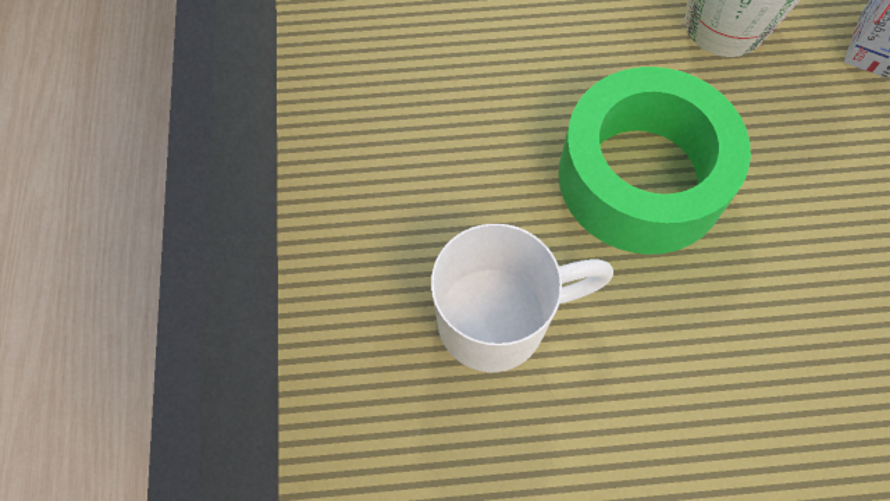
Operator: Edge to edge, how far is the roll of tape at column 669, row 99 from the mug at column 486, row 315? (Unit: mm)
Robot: ~33 mm
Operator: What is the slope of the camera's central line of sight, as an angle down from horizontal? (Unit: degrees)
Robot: ~66°
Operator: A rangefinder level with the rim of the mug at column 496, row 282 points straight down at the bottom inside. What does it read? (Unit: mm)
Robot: ~62 mm
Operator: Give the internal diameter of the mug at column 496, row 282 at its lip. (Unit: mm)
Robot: ~72 mm
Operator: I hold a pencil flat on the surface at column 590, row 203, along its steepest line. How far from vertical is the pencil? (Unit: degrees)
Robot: ~0°
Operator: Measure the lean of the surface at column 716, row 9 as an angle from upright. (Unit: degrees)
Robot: ~8°
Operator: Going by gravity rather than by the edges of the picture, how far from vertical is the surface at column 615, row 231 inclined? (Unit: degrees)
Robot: ~0°
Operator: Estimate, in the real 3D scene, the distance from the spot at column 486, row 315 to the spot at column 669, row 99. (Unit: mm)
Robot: ~188 mm
